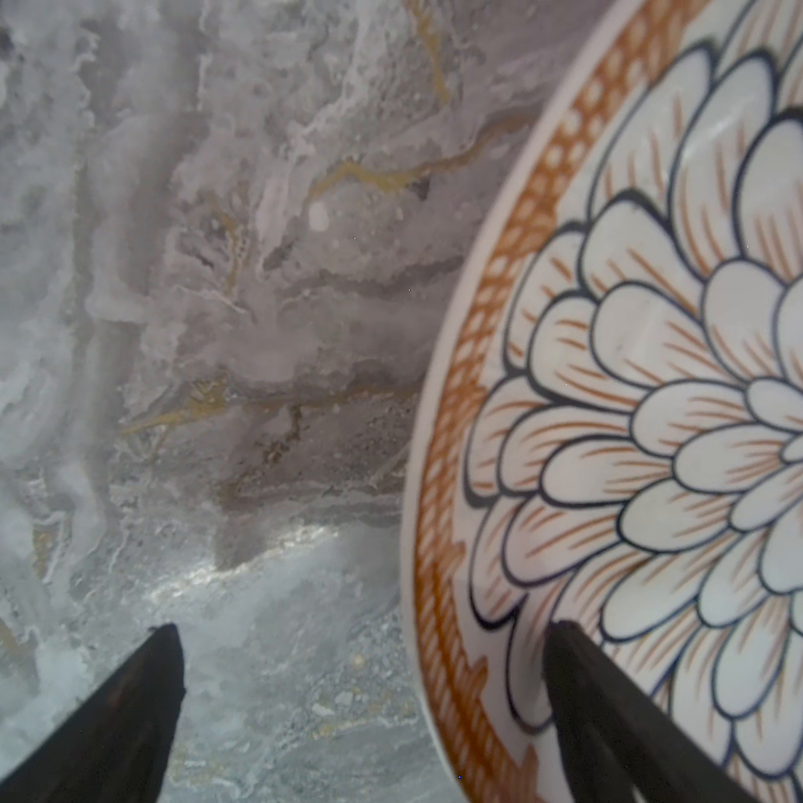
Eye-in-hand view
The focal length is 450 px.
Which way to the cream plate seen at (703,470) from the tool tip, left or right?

I'm going with right.

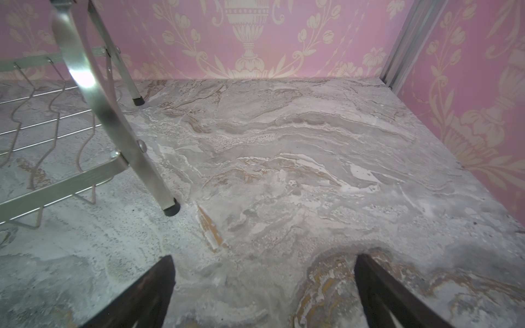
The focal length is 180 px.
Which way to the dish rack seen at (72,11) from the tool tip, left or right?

I'm going with left.

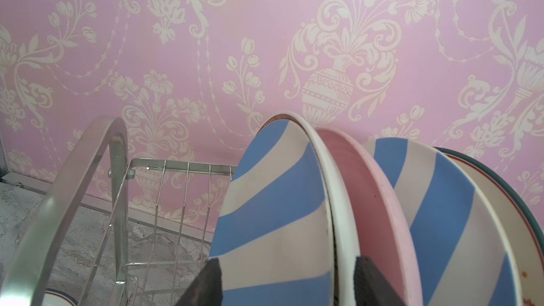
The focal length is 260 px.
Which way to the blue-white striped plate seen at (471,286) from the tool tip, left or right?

I'm going with right.

